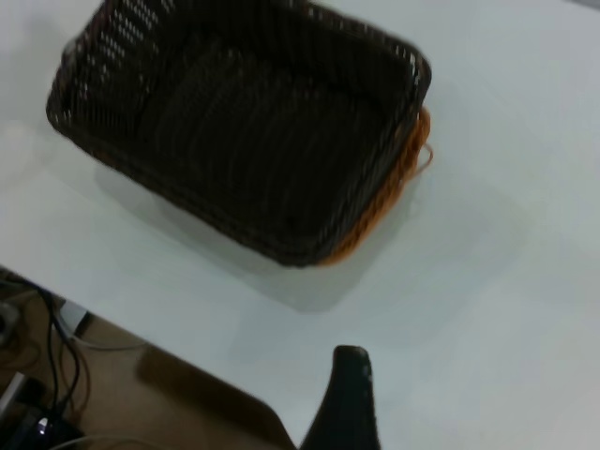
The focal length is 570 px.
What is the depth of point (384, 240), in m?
0.568
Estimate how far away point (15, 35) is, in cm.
71.6
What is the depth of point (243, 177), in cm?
54.5
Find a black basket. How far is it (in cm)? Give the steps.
Location: (244, 122)
Edges: (85, 27), (406, 183)
Apparent size = √((406 - 85)² + (183 - 27)²) = 357 px
Real size ≈ 32.6 cm
Depth = focal length · real size / apparent size = 570 · 32.6 / 357 = 52.1 cm
